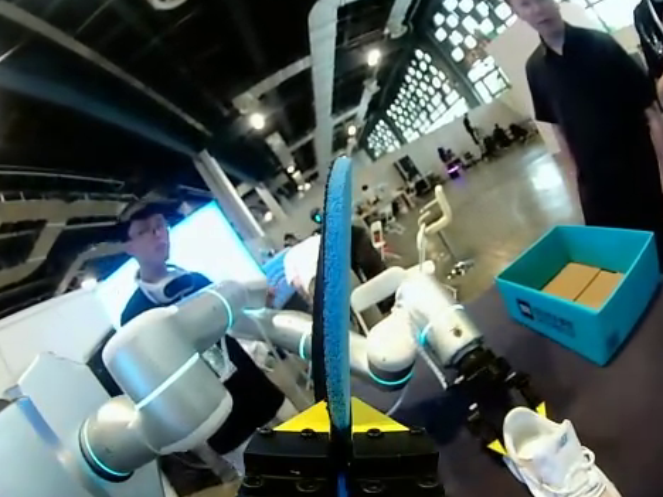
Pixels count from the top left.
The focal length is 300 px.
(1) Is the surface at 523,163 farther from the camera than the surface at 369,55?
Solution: nope
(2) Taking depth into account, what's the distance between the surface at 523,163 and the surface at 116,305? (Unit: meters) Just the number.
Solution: 6.91
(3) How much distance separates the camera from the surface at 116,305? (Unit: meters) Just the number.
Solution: 1.56
